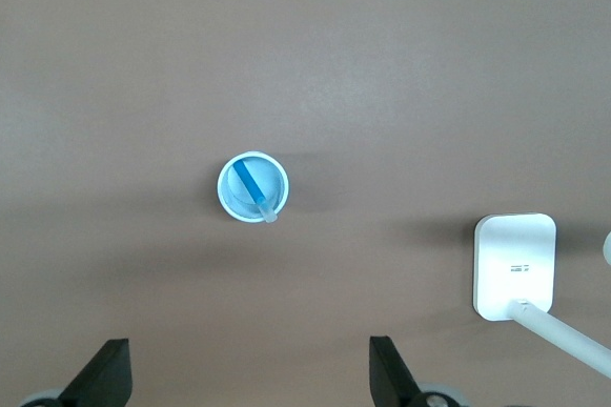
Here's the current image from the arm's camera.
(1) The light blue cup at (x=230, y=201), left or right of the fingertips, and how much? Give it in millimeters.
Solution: Left 48 mm.
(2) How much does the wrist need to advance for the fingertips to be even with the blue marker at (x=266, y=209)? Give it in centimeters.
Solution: 35.4 cm.
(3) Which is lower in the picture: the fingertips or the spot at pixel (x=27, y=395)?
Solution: The spot at pixel (x=27, y=395).
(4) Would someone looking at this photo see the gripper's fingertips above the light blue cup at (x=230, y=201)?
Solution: No.
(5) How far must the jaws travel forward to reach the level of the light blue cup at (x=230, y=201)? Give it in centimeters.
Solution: 39.6 cm.
